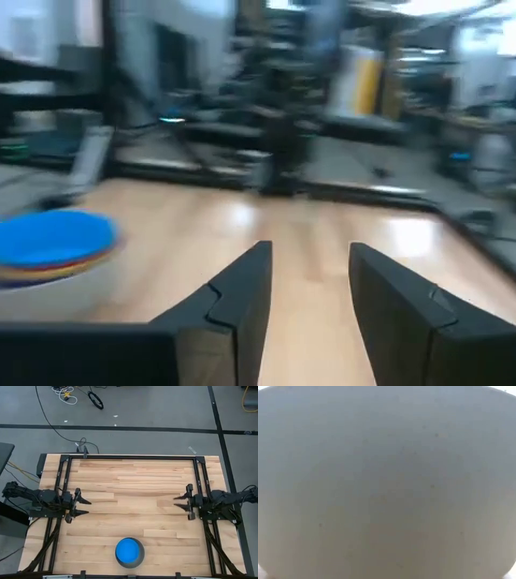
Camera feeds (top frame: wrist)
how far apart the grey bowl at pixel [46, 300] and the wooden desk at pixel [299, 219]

421 mm

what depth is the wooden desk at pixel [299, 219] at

641 mm

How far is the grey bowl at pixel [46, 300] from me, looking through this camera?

313 mm

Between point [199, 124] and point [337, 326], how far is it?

903 mm

